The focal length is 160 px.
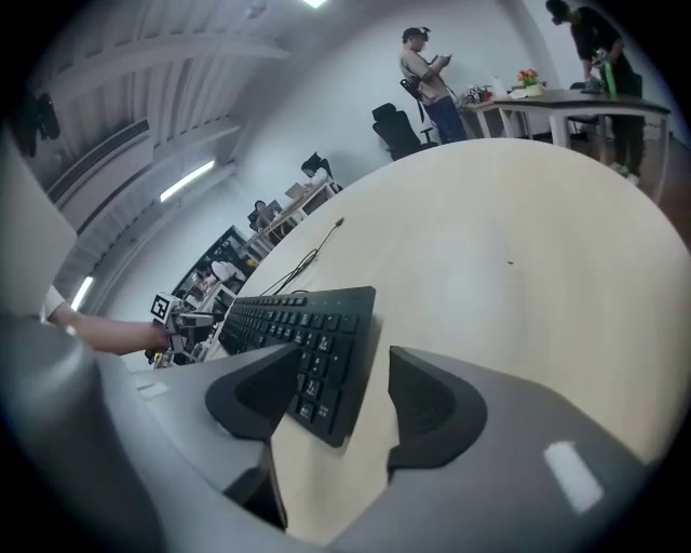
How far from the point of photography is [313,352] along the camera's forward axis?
14.7cm

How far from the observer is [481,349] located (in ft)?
0.26

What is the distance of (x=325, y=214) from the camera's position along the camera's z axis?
20.60 inches

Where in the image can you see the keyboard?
(297,340)

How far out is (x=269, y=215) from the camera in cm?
207.0

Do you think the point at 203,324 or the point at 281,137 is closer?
the point at 203,324

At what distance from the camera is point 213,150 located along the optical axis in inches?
88.41

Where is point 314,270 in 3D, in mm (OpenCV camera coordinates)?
(-57, -1, 297)

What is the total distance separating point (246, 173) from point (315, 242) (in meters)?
3.95

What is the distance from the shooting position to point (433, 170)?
0.27 meters

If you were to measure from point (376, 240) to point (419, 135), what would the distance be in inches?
101.70

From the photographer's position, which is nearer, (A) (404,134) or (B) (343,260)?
(B) (343,260)

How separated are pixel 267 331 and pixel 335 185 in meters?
2.48

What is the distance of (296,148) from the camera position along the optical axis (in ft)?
7.75

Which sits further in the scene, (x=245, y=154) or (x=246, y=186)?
(x=246, y=186)

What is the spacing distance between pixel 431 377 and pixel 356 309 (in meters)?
0.10

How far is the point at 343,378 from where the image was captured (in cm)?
11.4

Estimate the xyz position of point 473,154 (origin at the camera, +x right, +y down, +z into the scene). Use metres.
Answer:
(0.238, -0.216, 0.217)
